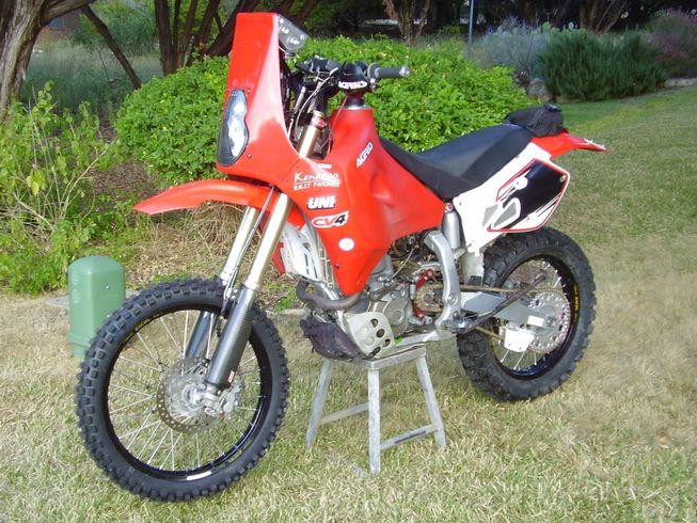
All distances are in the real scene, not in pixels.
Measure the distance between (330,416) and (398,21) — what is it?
7.60 metres

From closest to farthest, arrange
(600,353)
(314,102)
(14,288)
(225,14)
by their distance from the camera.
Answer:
1. (314,102)
2. (600,353)
3. (14,288)
4. (225,14)

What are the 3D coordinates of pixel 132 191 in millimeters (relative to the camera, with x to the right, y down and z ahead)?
(-1979, -642, 7905)

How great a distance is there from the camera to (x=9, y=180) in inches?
223

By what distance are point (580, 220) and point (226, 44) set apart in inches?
183

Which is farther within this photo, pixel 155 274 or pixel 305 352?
pixel 155 274

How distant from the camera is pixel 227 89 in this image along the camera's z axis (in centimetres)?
307

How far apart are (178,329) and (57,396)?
2.68 feet

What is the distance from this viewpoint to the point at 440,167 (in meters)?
3.48

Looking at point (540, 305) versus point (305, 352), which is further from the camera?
point (305, 352)

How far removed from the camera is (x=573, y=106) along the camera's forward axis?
15120mm

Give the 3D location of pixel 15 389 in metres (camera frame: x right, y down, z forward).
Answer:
(-1.63, 0.62, 4.21)

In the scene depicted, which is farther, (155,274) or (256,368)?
(155,274)

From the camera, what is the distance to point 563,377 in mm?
4165

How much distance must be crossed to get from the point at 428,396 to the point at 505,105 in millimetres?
3226

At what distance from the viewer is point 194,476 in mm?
3209

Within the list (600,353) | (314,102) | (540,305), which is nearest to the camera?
(314,102)

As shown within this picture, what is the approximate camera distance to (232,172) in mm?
3017

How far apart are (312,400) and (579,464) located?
1294mm

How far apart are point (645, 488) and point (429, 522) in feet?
2.84

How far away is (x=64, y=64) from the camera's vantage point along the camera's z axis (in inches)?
559

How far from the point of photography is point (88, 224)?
6249 mm

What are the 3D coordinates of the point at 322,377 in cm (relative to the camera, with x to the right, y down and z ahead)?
(-11, 50, 372)
